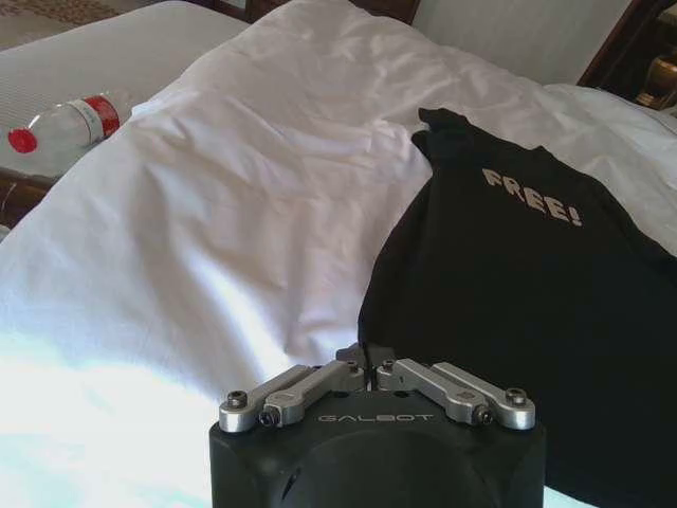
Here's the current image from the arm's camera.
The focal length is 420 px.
How far away from the viewer does the T-shirt seen at (518, 306) sit, in cm? Answer in JSON. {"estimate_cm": 40.0}
Taking depth into account, what's the distance between pixel (478, 233) and the T-shirt seen at (518, 306), in cm? Answer in JSON. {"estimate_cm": 9.8}
Range to pixel (590, 61), in cm? Answer in JSON. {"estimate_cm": 337.2}
